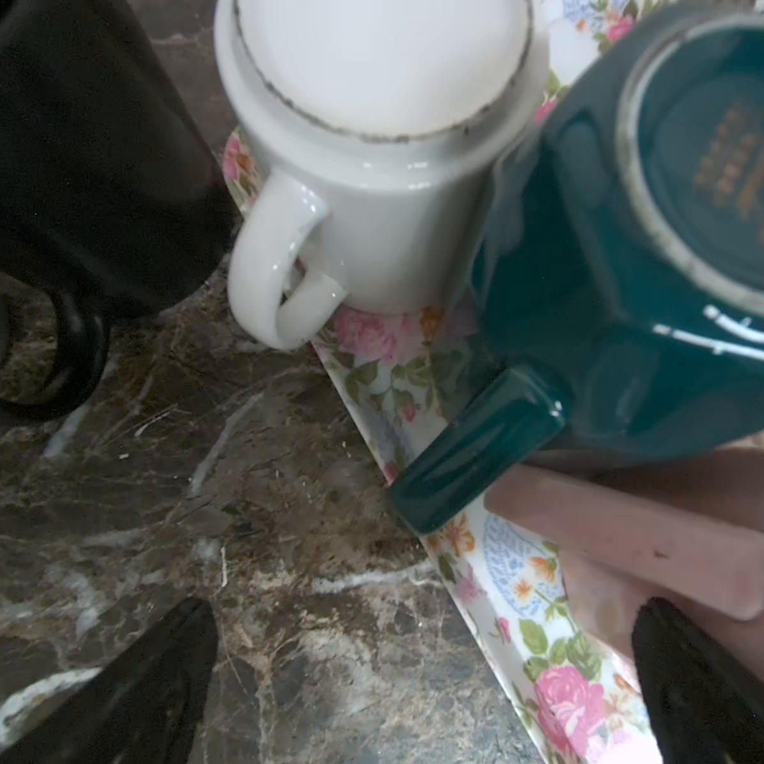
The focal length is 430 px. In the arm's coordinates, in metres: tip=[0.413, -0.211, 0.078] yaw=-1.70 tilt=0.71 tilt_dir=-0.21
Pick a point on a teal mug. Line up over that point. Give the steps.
Teal mug: pixel (719, 224)
Where the gripper would land: (407, 576)
Offset right in the image ≈ 0.038 m
Offset up in the image ≈ 0.060 m
Image right, in the arm's axes = (cos(yaw), sin(yaw)) = (cos(-1.70), sin(-1.70)) = (-0.129, -0.992)
Image up, in the arm's axes = (-sin(yaw), cos(yaw)) = (0.992, -0.129)
Move = offset right · image right + offset up · image up = 0.038 · (-0.129, -0.992) + 0.060 · (0.992, -0.129) = (0.055, -0.045) m
Target = tip + move = (0.413, -0.211) + (0.055, -0.045) = (0.468, -0.256) m
Distance to move = √(0.055² + (-0.045)²) = 0.071 m
Lined up to begin with (within 0.02 m)? 0.071 ≥ 0.02, so no
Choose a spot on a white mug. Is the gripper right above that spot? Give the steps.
White mug: pixel (384, 97)
Where the gripper would land: (407, 576)
Offset right in the image ≈ -0.010 m
Offset up in the image ≈ 0.107 m
Image right, in the arm's axes = (cos(yaw), sin(yaw)) = (cos(-1.70), sin(-1.70)) = (-0.129, -0.992)
Image up, in the arm's axes = (-sin(yaw), cos(yaw)) = (0.992, -0.129)
Move = offset right · image right + offset up · image up = -0.010 · (-0.129, -0.992) + 0.107 · (0.992, -0.129) = (0.107, -0.004) m
Target = tip + move = (0.413, -0.211) + (0.107, -0.004) = (0.520, -0.215) m
Distance to move = √(0.107² + (-0.004)²) = 0.107 m
Lined up (within 0.02 m)? 0.107 ≥ 0.02, so no
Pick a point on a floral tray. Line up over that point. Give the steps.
Floral tray: pixel (570, 682)
Where the gripper would land: (407, 576)
Offset right in the image ≈ 0.059 m
Offset up in the image ≈ -0.035 m
Image right, in the arm's axes = (cos(yaw), sin(yaw)) = (cos(-1.70), sin(-1.70)) = (-0.129, -0.992)
Image up, in the arm's axes = (-sin(yaw), cos(yaw)) = (0.992, -0.129)
Move = offset right · image right + offset up · image up = 0.059 · (-0.129, -0.992) + (-0.035) · (0.992, -0.129) = (-0.042, -0.054) m
Target = tip + move = (0.413, -0.211) + (-0.042, -0.054) = (0.371, -0.265) m
Distance to move = √((-0.042)² + (-0.054)²) = 0.068 m
Lined up to begin with (within 0.02 m)? 0.068 ≥ 0.02, so no
